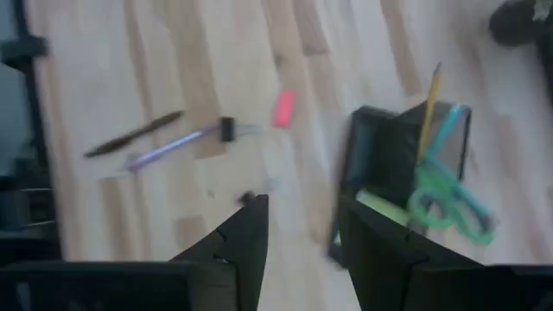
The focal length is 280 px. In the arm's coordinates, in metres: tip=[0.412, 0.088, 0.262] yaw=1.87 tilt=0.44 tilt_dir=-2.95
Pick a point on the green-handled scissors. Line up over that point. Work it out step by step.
Green-handled scissors: pixel (441, 190)
Spot straight below the gripper: (275, 187)
Offset right in the picture ≈ 0.163 m
Offset up in the picture ≈ -0.001 m
Picture right, in the arm's axes = (cos(yaw), sin(yaw)) = (cos(1.87), sin(1.87)) = (-0.295, 0.956)
Picture up, in the arm's axes = (-sin(yaw), cos(yaw)) = (-0.956, -0.295)
Move = offset right × picture right + offset up × picture up = 0.163 × (-0.295, 0.956) + (-0.001) × (-0.956, -0.295) = (-0.047, 0.156) m
Goal = tip + move = (0.412, 0.088) + (-0.047, 0.156) = (0.365, 0.244) m
Distance to move = √((-0.047)² + 0.156²) = 0.163 m
Already lined up (within 0.02 m)? 0.163 ≥ 0.02, so no
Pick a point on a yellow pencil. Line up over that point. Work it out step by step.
Yellow pencil: pixel (423, 138)
Spot straight below the gripper: (275, 187)
Offset right in the picture ≈ 0.164 m
Offset up in the picture ≈ 0.055 m
Picture right, in the arm's axes = (cos(yaw), sin(yaw)) = (cos(1.87), sin(1.87)) = (-0.295, 0.956)
Picture up, in the arm's axes = (-sin(yaw), cos(yaw)) = (-0.956, -0.295)
Move = offset right × picture right + offset up × picture up = 0.164 × (-0.295, 0.956) + 0.055 × (-0.956, -0.295) = (-0.101, 0.141) m
Goal = tip + move = (0.412, 0.088) + (-0.101, 0.141) = (0.311, 0.229) m
Distance to move = √((-0.101)² + 0.141²) = 0.173 m
Already lined up (within 0.02 m)? 0.173 ≥ 0.02, so no
